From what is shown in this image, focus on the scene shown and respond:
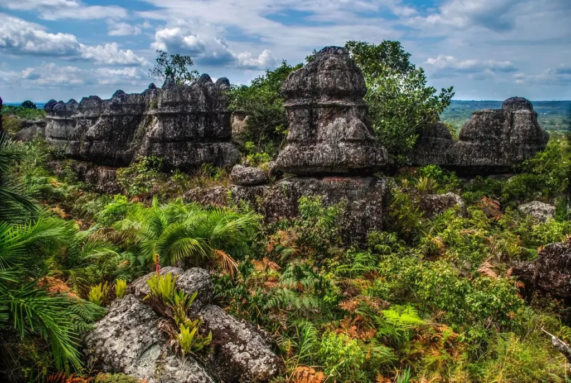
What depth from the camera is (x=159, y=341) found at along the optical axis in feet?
18.5

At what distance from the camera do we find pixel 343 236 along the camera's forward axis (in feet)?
30.2

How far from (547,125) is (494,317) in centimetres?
1877

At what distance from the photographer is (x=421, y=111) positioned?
12828 millimetres

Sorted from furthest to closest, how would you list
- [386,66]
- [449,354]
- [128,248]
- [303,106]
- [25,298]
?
[386,66] > [303,106] > [128,248] > [449,354] > [25,298]

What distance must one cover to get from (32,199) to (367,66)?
40.6 ft

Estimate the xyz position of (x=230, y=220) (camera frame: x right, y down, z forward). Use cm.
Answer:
(-111, 57, 859)

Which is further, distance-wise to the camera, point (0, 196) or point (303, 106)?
point (303, 106)

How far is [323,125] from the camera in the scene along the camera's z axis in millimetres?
9859

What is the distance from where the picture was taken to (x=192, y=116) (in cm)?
1312

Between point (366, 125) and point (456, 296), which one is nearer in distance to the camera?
point (456, 296)

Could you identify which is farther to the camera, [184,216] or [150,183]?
[150,183]

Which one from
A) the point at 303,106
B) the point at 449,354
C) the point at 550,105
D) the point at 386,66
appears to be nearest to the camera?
the point at 449,354

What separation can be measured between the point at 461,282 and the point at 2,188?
6.14m

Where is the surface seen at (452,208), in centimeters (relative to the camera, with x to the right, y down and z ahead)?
(386, 39, 991)

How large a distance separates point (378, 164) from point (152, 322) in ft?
18.9

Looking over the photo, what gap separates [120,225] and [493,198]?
9322 mm

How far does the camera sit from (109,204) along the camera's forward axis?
1010 cm

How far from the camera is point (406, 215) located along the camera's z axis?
9586 millimetres

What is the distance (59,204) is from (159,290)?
7.34 meters

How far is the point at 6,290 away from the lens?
446cm

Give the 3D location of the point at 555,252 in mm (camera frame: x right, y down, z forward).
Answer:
(4119, 922, 6539)

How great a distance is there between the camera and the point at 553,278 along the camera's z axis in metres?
6.45
